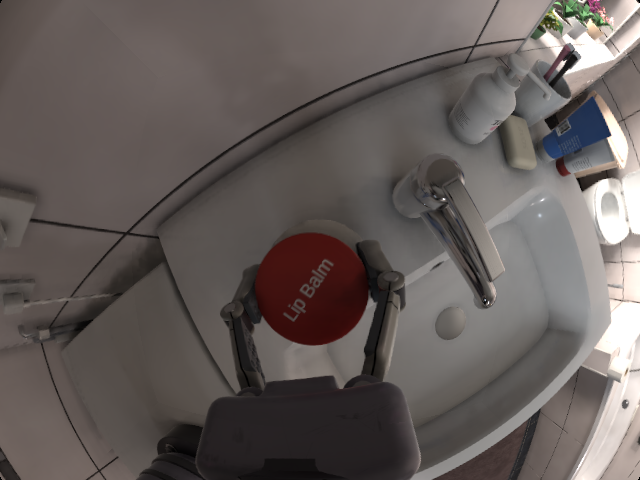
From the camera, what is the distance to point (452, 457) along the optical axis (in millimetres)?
227

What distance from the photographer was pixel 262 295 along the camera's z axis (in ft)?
0.374

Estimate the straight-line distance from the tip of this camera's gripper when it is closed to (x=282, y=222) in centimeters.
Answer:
16.3

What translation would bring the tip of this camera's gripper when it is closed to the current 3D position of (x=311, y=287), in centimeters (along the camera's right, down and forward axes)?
(0.1, 0.3, -1.7)

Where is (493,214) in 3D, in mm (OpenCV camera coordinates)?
(224, -33, 253)

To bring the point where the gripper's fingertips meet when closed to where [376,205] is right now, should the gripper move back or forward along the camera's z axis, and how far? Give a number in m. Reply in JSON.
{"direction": "forward", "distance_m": 0.142}

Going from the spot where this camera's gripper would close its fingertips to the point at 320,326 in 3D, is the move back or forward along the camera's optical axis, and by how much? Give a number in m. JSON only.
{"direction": "back", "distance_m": 0.018}

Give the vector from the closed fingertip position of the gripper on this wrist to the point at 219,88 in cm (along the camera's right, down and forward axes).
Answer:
(-8.1, -14.9, 3.7)

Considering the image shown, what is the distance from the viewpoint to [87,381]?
0.321 m

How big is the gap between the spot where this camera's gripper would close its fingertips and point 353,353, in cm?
28.5

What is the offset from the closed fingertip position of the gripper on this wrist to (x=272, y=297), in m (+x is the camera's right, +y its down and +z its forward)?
(-0.019, 0.009, -0.015)

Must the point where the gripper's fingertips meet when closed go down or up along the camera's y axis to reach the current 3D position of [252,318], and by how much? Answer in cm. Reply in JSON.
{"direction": "down", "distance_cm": 1.9}

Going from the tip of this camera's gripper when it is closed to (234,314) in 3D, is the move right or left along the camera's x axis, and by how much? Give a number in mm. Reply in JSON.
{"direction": "left", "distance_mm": 34}

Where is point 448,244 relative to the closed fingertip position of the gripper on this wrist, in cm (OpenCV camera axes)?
(12.4, -1.5, 7.4)

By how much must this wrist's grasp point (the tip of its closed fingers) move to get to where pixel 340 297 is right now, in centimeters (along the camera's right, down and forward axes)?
(1.4, 0.8, -1.8)

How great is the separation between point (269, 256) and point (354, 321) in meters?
0.052

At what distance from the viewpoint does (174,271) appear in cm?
29.3

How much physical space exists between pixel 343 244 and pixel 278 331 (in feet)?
0.176

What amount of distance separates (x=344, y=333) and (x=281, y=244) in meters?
0.053

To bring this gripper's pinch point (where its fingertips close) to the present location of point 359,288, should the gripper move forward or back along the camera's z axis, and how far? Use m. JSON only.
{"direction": "back", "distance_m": 0.018}
